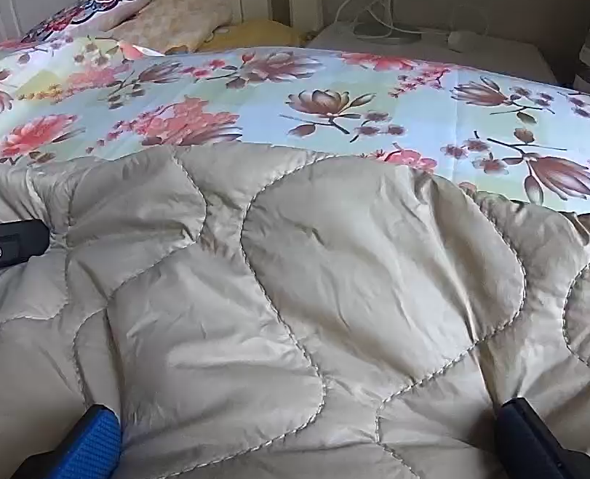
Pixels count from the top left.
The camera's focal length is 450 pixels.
(1) What's the camera's distance to the nightstand at (x=423, y=42) in metres? Return JSON.
Solution: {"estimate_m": 0.876}
(2) Which object lies further away from the lens, the large beige quilted coat at (x=343, y=357) or the floral sheet at (x=321, y=102)? Return JSON.
Solution: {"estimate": "floral sheet"}
(3) Report the depth value at the point at (x=514, y=443). [metres] Return JSON.
Solution: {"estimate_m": 0.088}
(4) how far the floral sheet at (x=321, y=102) from the nightstand at (x=423, y=42)
[metres] Return JSON.
Solution: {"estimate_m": 0.671}
(5) Compute the depth of the point at (x=453, y=77) in camera coordinates. [metres] Return JSON.
Solution: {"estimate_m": 0.373}
(6) In this picture, how far from the camera is the point at (x=307, y=231) in metres? Return JSON.
Solution: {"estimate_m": 0.131}
